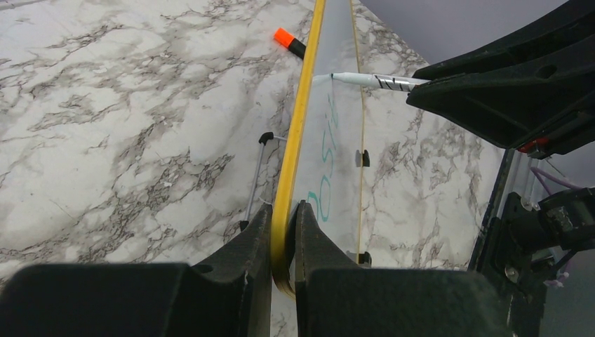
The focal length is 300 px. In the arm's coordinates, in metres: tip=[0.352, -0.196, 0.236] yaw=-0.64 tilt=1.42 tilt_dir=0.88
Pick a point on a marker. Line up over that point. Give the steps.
Marker: at (397, 83)
Going straight down, the gripper lands at: (285, 210)
Error right in the picture ~ 0.081 m
Error up in the picture ~ 0.109 m
Picture right, in the arm's axes = (cos(yaw), sin(yaw)) = (cos(-0.64), sin(-0.64)) = (0.802, -0.597)
Picture up, in the arm's axes = (-sin(yaw), cos(yaw)) = (0.597, 0.802)
Move = error right * picture right + error up * picture up = 0.081 * (0.802, -0.597) + 0.109 * (0.597, 0.802) = (0.130, 0.039) m
New position = tip + move = (0.352, -0.196) + (0.130, 0.039) = (0.482, -0.157) m
Length of the move = sqrt(0.130**2 + 0.039**2) = 0.136 m
Lined up before the move (within 0.02 m)? 0.136 >= 0.02, so no
